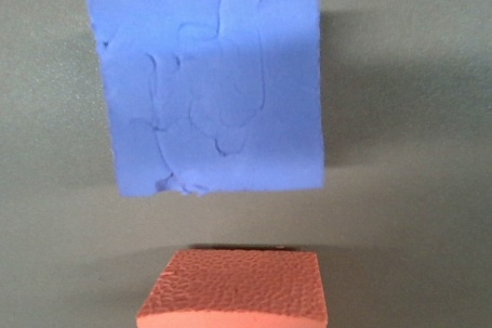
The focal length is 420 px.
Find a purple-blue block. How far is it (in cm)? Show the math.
Pixel: (210, 53)
Edge pixels: (104, 84), (319, 76)
Size in the image = sqrt((319 - 104)**2 + (84 - 76)**2) = 215 px
Physical size ~ 5.9 cm
Depth = focal length * physical size / size in the image = 420 * 5.9 / 215 = 11.5 cm
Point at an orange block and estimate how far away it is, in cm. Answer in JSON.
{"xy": [231, 322], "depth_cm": 13.4}
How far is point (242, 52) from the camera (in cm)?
11.3
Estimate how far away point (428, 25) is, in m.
0.162
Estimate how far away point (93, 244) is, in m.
0.193
